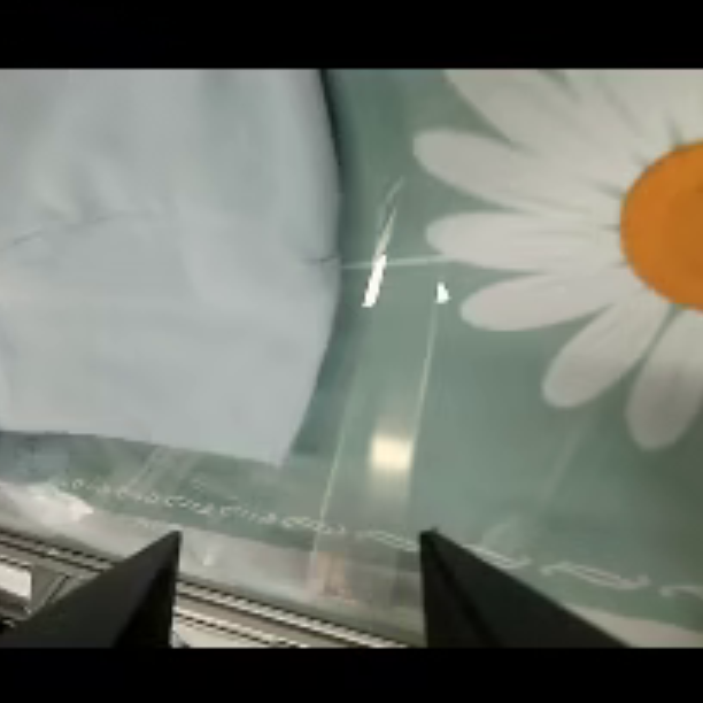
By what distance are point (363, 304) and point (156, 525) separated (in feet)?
0.69

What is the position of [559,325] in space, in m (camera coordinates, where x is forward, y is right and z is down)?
(0.176, 0.045, -0.005)

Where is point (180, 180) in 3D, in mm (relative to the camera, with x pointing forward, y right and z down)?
(183, -39, -39)

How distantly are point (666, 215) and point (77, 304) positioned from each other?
6.52 inches

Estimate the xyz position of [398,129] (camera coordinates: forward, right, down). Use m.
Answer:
(0.166, 0.009, -0.045)

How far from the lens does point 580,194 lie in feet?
0.52

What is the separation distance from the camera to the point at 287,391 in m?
0.21

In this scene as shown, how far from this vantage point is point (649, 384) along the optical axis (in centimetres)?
17.3

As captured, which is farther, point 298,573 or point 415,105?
point 298,573

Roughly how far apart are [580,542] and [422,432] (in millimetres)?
52

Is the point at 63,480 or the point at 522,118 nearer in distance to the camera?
the point at 522,118

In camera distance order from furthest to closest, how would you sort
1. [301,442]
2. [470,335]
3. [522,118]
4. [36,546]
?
[36,546]
[301,442]
[470,335]
[522,118]

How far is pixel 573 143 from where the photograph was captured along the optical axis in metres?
0.15

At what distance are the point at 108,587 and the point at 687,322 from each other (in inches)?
4.91

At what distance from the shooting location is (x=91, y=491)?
14.40 inches

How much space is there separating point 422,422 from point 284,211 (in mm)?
73

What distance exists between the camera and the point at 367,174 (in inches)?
6.88

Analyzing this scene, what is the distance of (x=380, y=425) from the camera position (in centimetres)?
22.8

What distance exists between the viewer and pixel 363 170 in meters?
0.17

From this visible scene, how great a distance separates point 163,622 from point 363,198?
0.347 ft

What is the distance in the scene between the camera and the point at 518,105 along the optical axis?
0.15 m

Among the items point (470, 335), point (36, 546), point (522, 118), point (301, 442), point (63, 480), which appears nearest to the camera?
point (522, 118)

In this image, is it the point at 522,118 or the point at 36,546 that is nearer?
the point at 522,118
